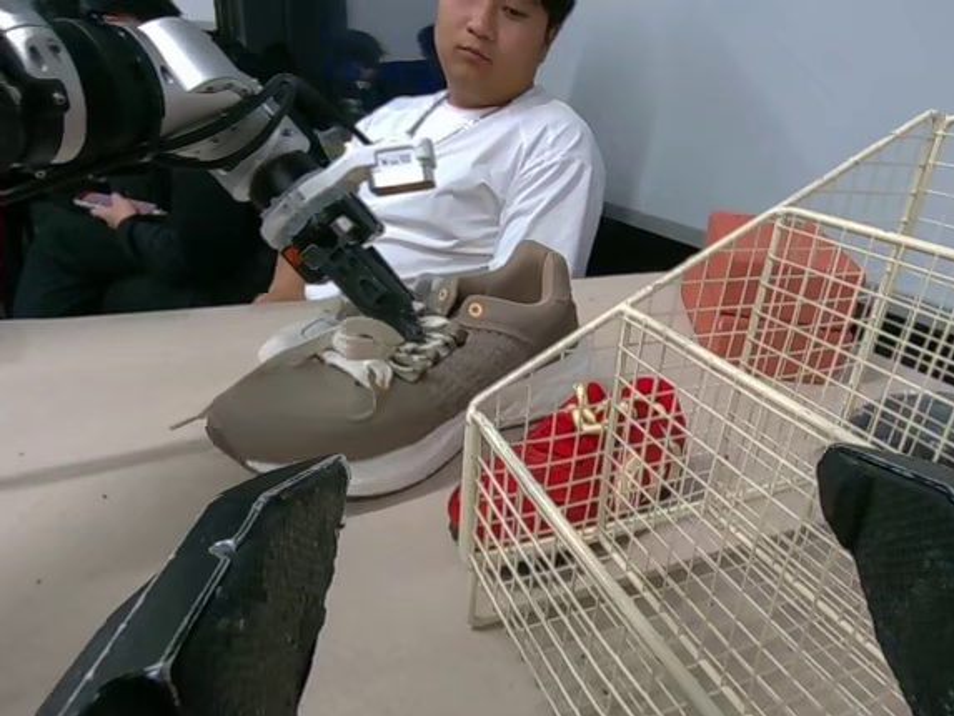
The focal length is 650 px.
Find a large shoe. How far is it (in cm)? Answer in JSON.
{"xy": [363, 395], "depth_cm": 35.1}
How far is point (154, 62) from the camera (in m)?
0.29
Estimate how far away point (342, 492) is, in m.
0.10
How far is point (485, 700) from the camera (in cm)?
25.4
